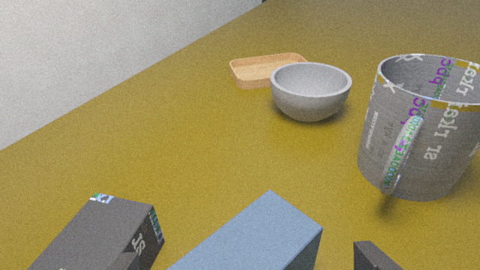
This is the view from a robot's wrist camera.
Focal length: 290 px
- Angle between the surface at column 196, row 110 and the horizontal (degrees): 0°
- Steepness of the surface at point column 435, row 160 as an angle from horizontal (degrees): 88°
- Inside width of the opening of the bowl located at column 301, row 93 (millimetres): 88 millimetres
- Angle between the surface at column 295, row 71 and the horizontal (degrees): 85°
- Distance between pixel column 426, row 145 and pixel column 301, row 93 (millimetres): 203 millimetres
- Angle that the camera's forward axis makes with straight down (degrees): 54°
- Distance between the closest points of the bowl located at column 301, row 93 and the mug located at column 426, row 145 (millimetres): 43 millimetres
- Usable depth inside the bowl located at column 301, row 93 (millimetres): 42 millimetres
